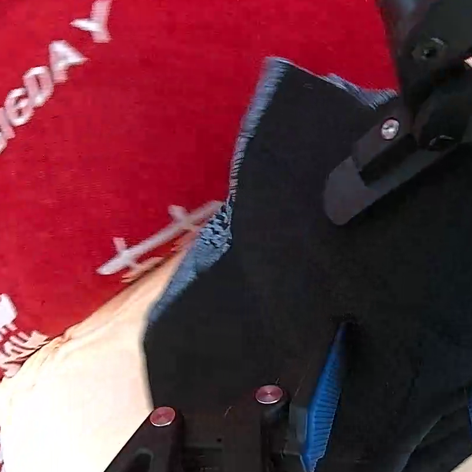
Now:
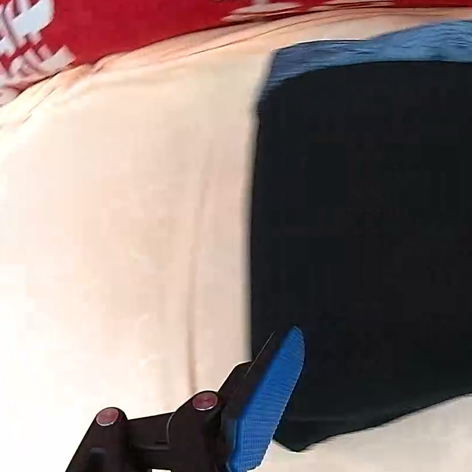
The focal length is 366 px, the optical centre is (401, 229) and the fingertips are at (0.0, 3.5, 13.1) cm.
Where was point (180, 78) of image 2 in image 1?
[123, 331]
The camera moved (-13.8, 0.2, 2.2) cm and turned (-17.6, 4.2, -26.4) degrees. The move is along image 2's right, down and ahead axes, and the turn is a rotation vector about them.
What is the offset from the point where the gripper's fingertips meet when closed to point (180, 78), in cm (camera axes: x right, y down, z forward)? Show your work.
Same point in image 1: (123, 331)
Lens distortion: too large to triangulate
Depth ≈ 24.3 cm
Right of the camera ≈ -18.3 cm
Down from the camera ≈ -12.5 cm
From the fingertips = (right, down, depth) - fingertips = (-18.3, -12.5, 24.3) - (0.0, 3.5, 13.1) = (-18.3, -16.0, 11.2) cm
Between the fingers? no
